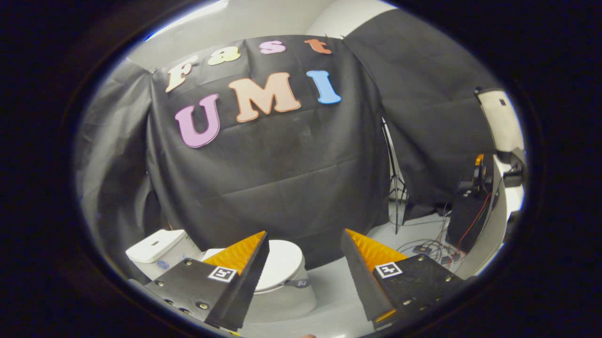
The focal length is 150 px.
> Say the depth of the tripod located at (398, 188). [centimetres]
102.0 cm
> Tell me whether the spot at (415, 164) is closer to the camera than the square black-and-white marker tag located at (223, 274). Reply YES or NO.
NO
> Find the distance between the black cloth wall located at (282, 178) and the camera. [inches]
31.2 in
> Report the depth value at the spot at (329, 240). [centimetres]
85.3 cm
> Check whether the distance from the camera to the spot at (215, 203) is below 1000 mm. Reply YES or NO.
YES
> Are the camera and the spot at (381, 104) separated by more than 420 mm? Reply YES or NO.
YES
